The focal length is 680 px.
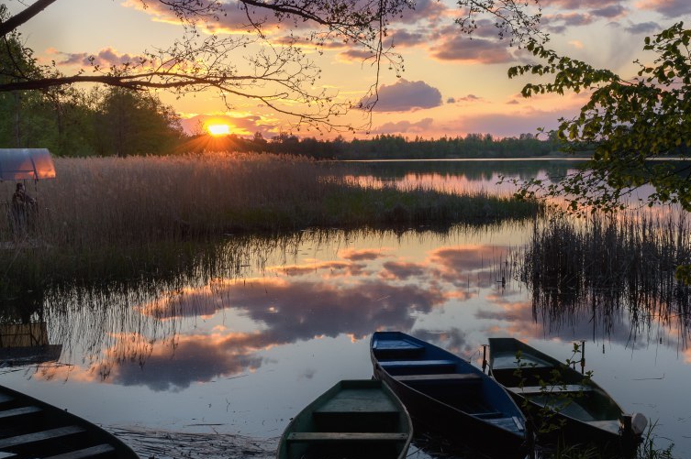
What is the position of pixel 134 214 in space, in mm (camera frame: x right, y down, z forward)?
(-5977, -412, 19775)

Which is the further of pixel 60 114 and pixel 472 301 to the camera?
pixel 472 301

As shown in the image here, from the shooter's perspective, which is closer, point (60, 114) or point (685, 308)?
point (60, 114)

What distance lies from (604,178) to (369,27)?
2553 millimetres

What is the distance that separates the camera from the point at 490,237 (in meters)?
23.0

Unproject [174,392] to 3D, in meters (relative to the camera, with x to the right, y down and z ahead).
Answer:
(-2.18, 2.10, 8.86)

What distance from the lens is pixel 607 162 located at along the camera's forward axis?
5124 millimetres

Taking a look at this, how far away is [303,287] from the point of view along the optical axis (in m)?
15.3

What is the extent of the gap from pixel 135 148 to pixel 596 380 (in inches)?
2369

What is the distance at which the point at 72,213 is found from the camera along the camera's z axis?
60.1 feet

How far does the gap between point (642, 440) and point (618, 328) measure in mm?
6018

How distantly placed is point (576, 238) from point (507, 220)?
1178 centimetres

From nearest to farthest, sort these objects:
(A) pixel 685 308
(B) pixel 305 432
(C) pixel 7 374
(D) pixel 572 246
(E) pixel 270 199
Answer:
(B) pixel 305 432, (C) pixel 7 374, (A) pixel 685 308, (D) pixel 572 246, (E) pixel 270 199

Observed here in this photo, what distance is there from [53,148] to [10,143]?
28.8 feet

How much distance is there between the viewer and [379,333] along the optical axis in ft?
33.7

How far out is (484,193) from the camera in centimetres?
3127

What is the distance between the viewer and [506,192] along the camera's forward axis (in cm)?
3511

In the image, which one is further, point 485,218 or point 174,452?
point 485,218

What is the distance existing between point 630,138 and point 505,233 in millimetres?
19515

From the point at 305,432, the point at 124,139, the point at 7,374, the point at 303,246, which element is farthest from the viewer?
the point at 124,139

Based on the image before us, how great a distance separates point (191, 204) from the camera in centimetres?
2210

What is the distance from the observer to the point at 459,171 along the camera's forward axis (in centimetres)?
6705

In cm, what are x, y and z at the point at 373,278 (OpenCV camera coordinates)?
(69, 119, 1635)
